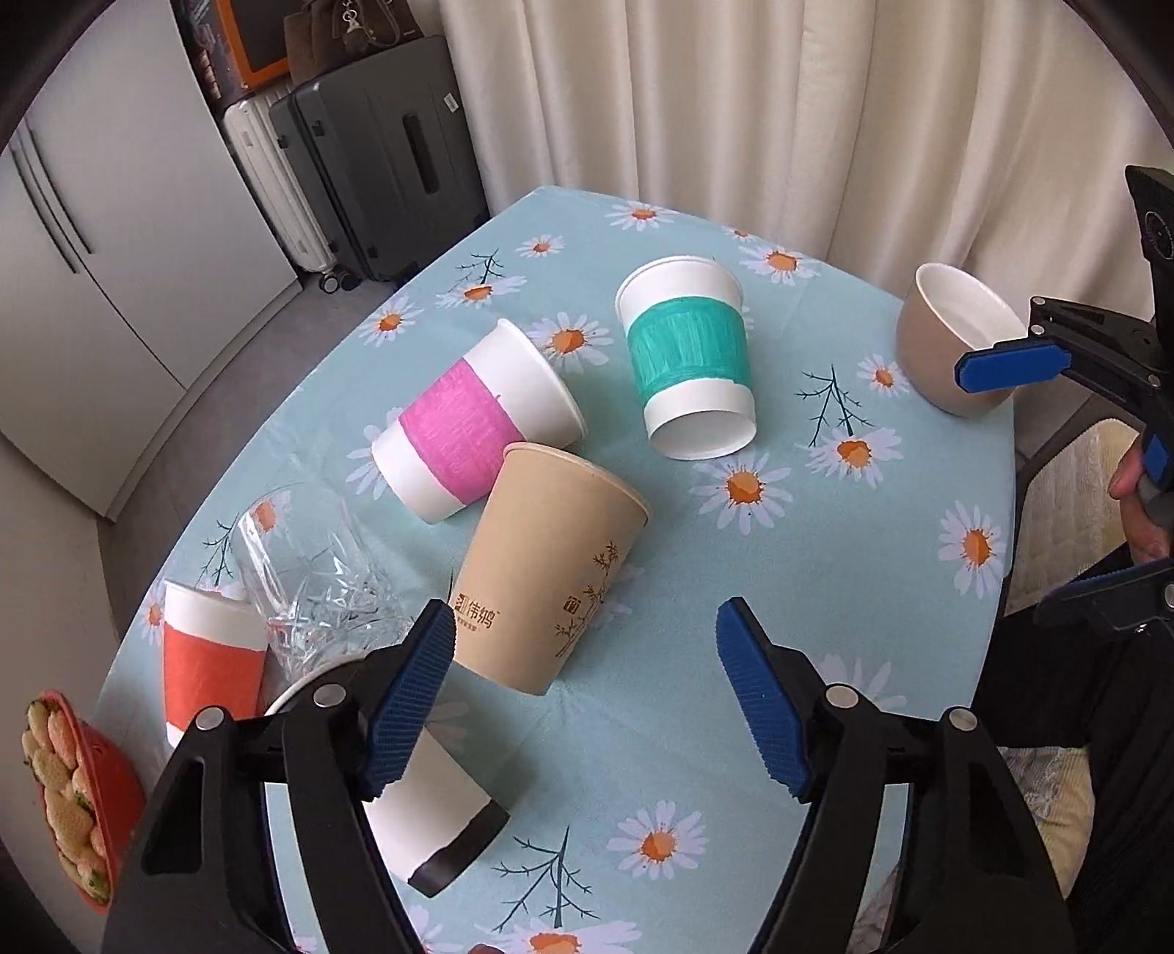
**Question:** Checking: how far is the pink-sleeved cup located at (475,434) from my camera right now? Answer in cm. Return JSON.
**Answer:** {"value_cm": 19.2}

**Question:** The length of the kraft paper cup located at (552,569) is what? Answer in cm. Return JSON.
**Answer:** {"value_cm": 8.9}

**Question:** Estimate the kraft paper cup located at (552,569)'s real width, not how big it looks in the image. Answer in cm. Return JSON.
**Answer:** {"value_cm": 5.6}

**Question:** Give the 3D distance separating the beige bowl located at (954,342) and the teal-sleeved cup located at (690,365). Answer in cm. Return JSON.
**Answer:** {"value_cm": 16.7}

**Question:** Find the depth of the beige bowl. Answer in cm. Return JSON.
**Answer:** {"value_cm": 18.8}

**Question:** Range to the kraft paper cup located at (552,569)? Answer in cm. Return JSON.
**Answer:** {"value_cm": 16.3}

